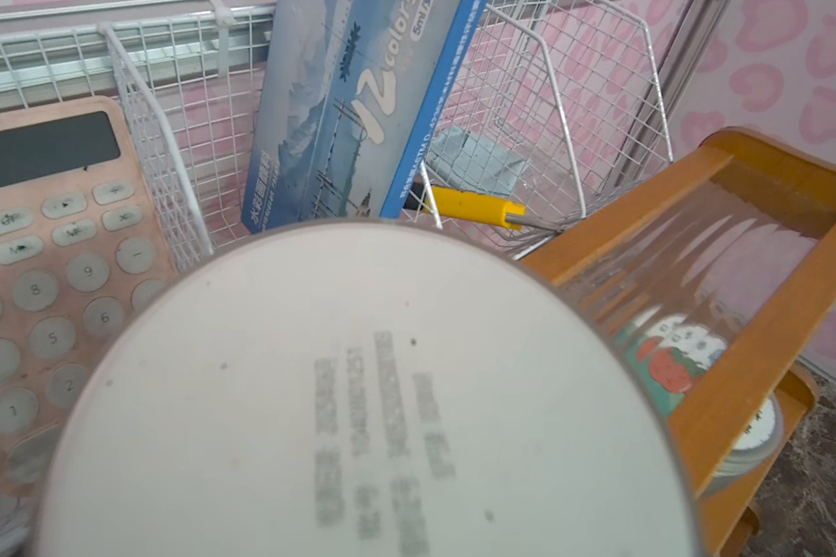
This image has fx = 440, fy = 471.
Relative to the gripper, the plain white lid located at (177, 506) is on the left.
